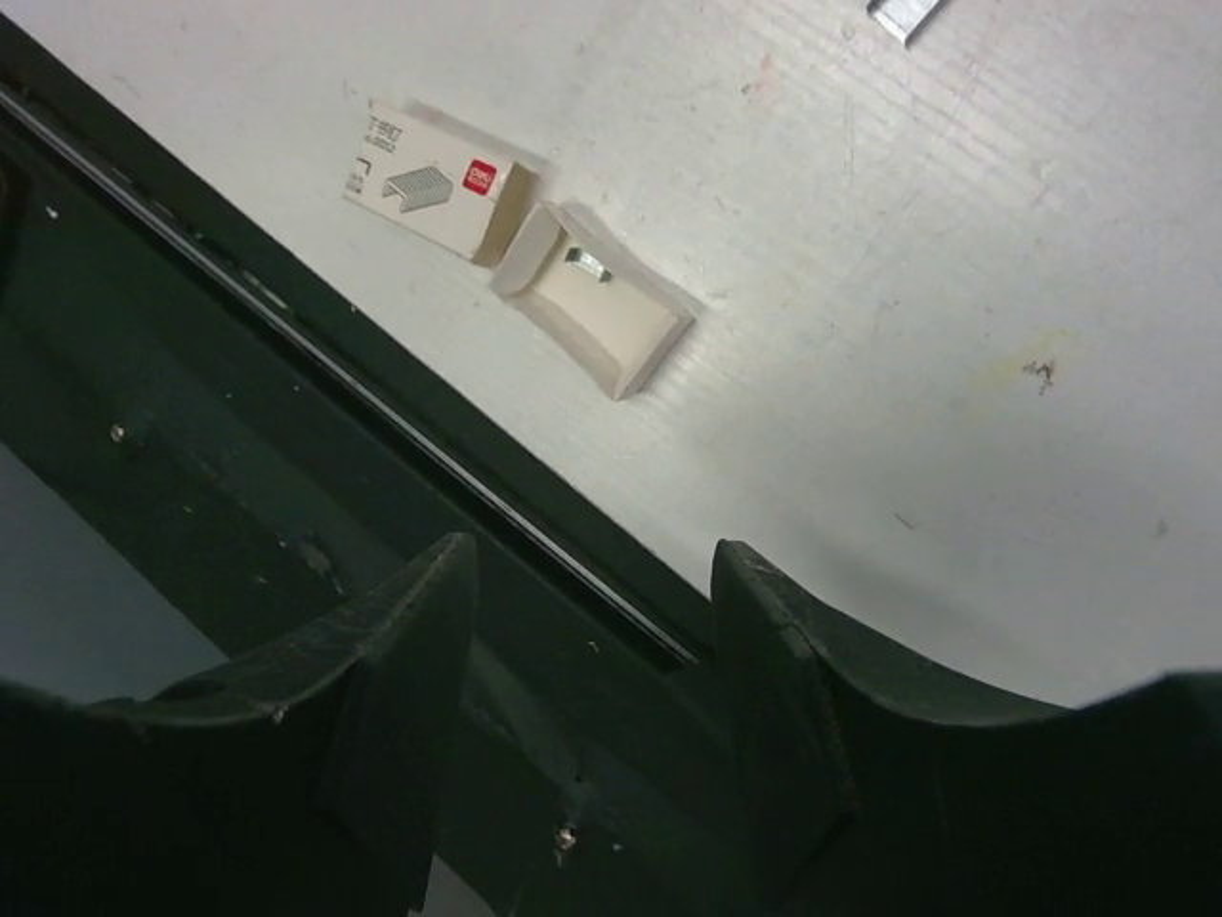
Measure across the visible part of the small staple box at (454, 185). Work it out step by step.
True size ≈ 5.2 cm
Opposite edges: (364, 140), (522, 219)
Apparent size = √((522 - 364)² + (219 - 140)²) = 177 px
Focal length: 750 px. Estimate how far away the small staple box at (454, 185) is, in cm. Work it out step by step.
Distance = focal length · true size / apparent size = 750 · 5.2 / 177 = 22.0 cm
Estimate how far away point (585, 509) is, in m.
0.24
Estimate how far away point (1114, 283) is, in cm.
17.1
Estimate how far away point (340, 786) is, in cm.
7.2
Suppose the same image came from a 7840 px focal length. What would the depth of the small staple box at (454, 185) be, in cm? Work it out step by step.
Distance = focal length · true size / apparent size = 7840 · 5.2 / 177 = 230.3 cm
